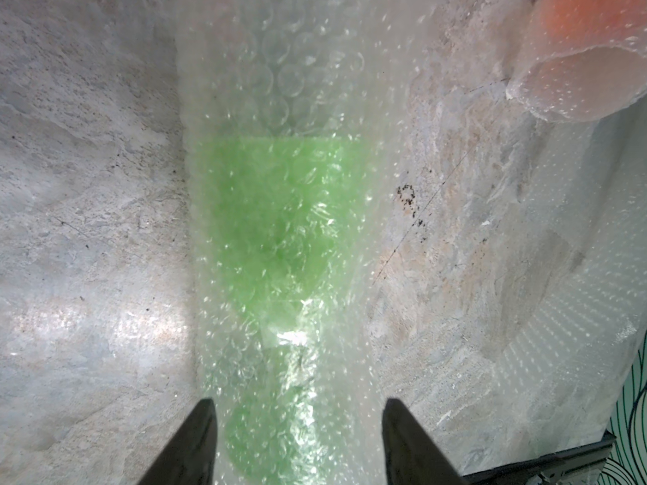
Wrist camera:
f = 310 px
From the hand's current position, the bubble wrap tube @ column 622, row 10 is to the right.
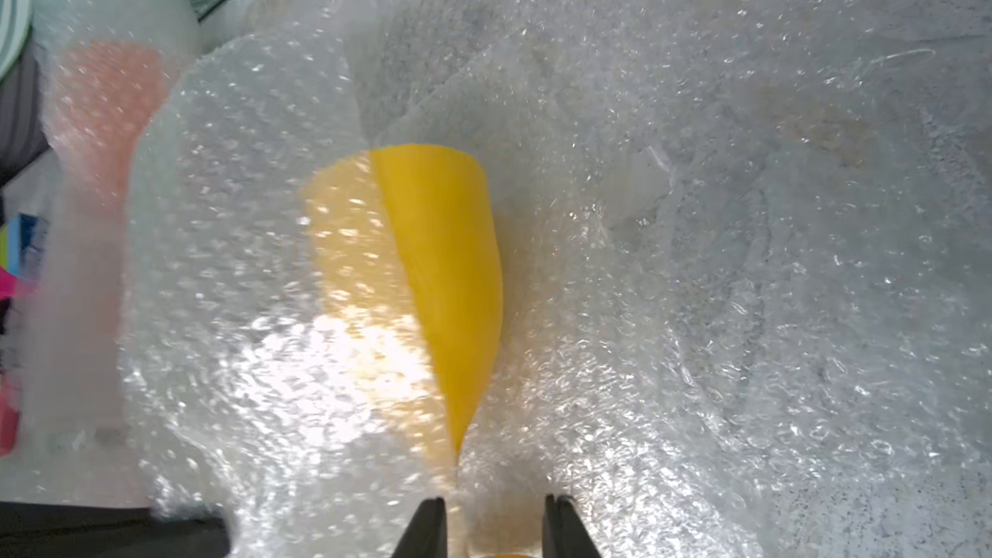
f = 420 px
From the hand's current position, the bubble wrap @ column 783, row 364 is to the right.
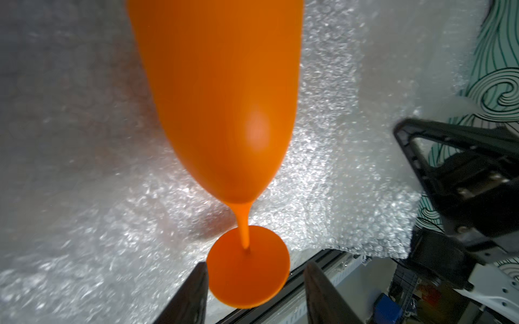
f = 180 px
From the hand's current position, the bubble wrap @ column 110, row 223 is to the left.
